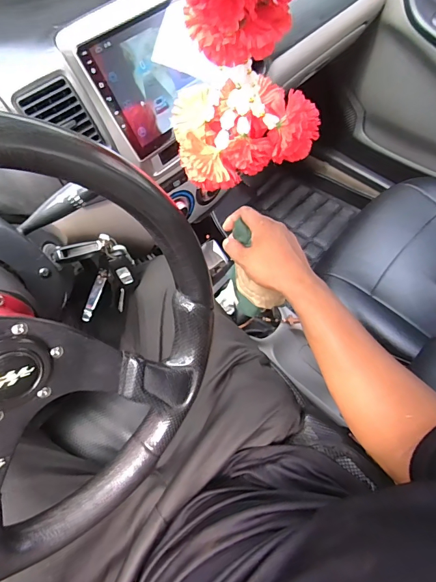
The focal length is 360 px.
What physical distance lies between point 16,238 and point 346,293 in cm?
56.7

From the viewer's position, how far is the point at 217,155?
0.373 meters

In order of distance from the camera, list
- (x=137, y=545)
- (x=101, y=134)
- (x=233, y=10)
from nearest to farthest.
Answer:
(x=233, y=10) < (x=137, y=545) < (x=101, y=134)

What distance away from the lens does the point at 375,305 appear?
0.694 meters

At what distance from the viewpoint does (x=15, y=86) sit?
1.286ft

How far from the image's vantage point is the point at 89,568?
40.4 centimetres

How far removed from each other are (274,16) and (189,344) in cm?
28.2

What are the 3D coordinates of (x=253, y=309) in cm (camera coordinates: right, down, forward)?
(5.0, 2.6, 51.3)

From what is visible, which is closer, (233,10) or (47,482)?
(233,10)

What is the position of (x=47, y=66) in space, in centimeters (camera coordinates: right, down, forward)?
(-18.5, -24.5, 39.6)

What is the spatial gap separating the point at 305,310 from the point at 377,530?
24.0 centimetres

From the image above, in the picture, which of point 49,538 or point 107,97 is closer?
point 49,538

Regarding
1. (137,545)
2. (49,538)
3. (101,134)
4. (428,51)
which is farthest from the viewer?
(428,51)

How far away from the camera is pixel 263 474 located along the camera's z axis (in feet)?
1.363

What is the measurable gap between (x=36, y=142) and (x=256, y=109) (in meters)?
0.241

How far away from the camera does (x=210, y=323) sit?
34.0cm

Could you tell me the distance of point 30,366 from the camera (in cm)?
26.5

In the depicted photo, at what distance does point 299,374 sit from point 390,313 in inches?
8.13

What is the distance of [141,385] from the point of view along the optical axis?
329 millimetres

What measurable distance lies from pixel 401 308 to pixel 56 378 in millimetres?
634

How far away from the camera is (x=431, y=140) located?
929 millimetres

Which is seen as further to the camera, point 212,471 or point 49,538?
point 212,471

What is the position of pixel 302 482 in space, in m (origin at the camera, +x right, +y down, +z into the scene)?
(0.095, 0.213, 0.406)
